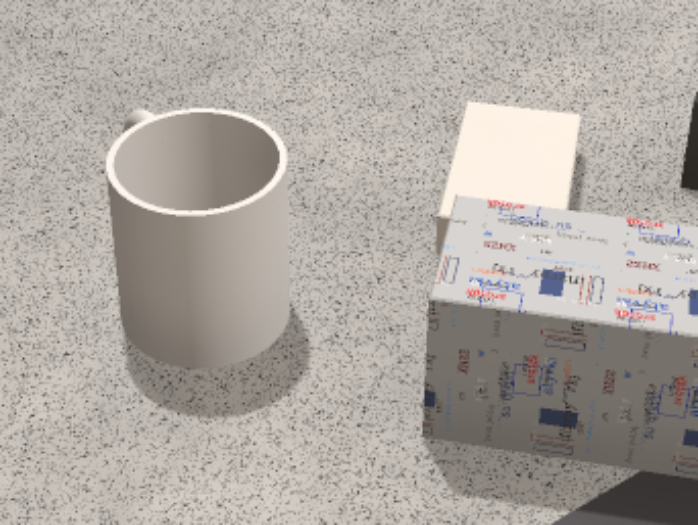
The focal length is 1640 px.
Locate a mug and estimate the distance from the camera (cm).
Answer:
(201, 260), 64.5 cm

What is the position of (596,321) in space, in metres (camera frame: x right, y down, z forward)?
(0.090, 0.021, 0.595)

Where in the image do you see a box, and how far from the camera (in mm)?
(609, 340), 598 mm

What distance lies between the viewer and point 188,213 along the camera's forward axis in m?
0.631

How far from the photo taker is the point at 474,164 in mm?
753

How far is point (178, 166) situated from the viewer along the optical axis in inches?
27.51

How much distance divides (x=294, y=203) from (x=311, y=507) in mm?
185

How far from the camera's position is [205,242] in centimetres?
63.9

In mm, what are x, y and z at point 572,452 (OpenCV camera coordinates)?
(86, 73, 638)

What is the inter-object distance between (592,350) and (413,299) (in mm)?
129

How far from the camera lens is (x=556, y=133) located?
30.37 inches

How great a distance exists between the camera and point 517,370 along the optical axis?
617 millimetres

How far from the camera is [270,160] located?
679 millimetres

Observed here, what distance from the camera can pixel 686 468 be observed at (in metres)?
0.631
